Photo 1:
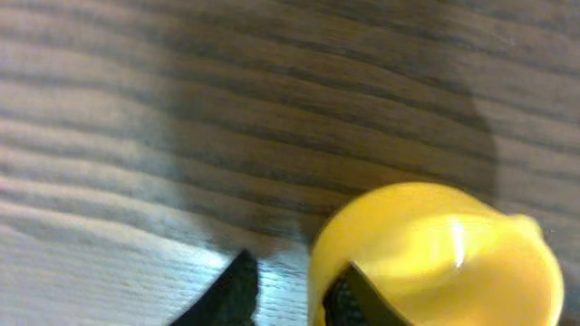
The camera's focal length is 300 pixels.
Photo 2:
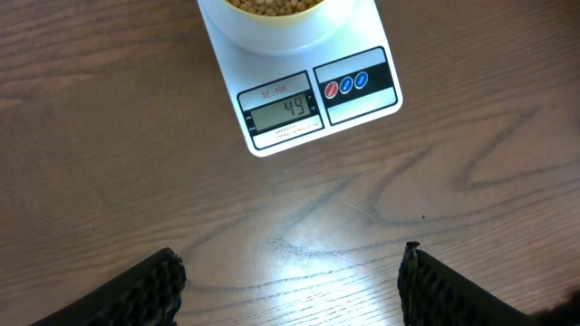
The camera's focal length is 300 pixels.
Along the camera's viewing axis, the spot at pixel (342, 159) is 290 millimeters out.
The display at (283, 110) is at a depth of 270 millimeters.
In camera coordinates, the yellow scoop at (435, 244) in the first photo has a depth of 95 millimeters.
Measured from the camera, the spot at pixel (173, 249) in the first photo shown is 104 millimeters away.
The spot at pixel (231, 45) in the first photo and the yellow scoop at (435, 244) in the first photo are 89 millimeters apart.
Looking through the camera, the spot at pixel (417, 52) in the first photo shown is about 86 millimeters away.
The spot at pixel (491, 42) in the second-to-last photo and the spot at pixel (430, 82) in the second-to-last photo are 20 millimeters apart.
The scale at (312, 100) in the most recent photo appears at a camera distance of 270 millimeters.
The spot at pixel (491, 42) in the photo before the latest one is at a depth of 85 millimeters.
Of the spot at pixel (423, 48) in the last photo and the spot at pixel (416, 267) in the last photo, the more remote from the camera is the spot at pixel (423, 48) in the last photo.
